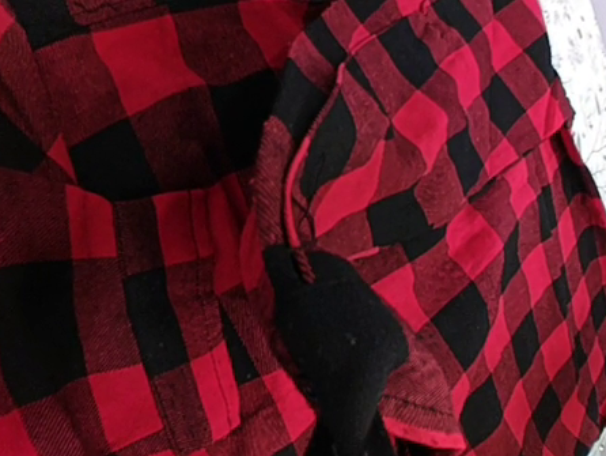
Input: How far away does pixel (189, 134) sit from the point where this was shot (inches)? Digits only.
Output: 7.2
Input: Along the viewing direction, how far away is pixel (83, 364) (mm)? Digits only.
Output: 138
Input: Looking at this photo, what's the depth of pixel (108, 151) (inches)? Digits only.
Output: 6.4
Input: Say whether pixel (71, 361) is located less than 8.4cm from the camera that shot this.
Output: Nope
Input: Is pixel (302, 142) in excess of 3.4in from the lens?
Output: Yep
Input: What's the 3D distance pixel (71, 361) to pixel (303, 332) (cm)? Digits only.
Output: 8.4
